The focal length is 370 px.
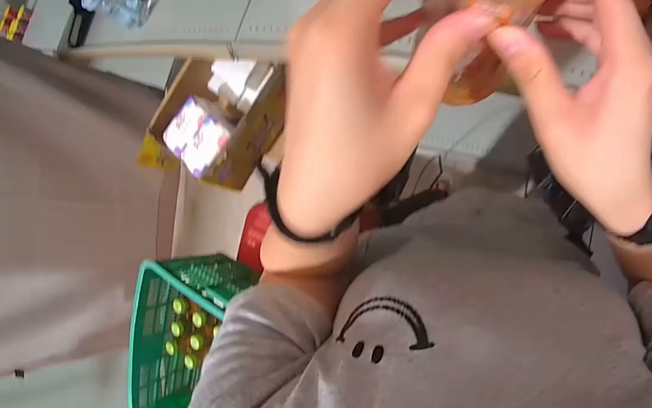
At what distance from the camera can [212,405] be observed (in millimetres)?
179

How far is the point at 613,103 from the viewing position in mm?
107

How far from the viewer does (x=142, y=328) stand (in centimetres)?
81.3

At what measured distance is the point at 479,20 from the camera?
0.399ft

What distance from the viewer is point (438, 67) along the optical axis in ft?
0.433

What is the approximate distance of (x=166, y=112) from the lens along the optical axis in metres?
0.854

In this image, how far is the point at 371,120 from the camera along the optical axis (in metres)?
0.132

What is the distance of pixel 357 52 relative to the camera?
0.390 feet

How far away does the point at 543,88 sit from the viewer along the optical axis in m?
0.128
